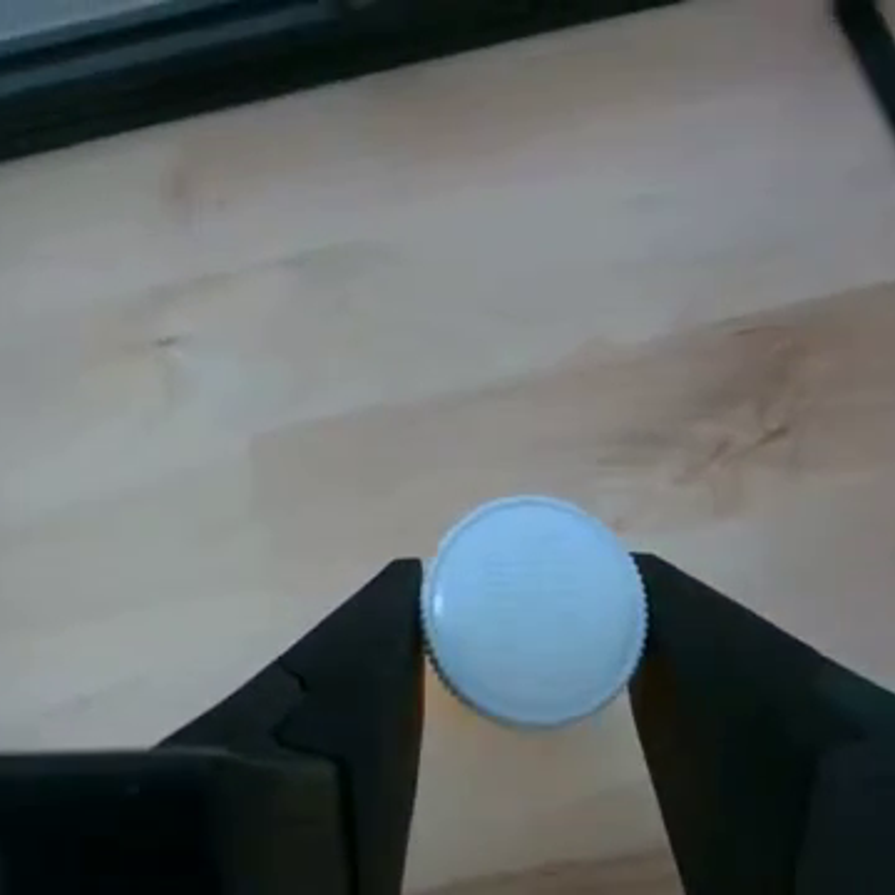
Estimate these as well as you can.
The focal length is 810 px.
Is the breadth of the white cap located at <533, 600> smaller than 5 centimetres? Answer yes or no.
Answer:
Yes
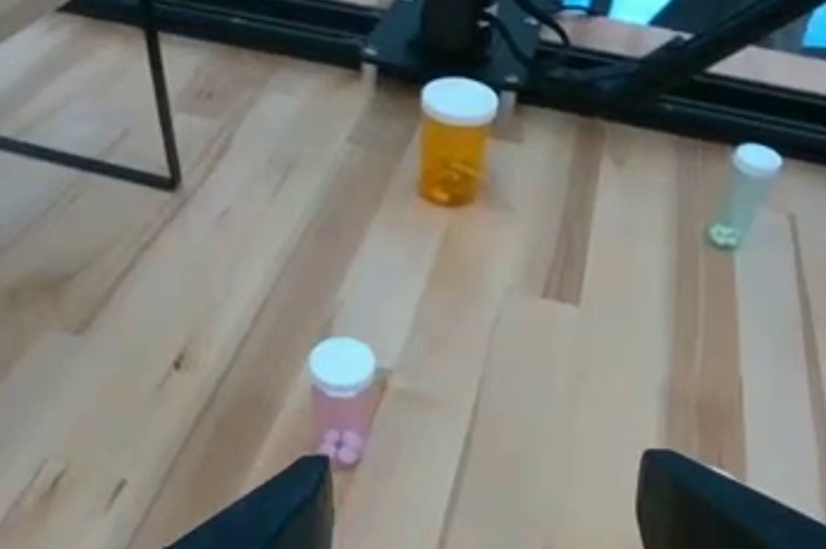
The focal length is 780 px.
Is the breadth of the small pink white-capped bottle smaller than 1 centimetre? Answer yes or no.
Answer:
No
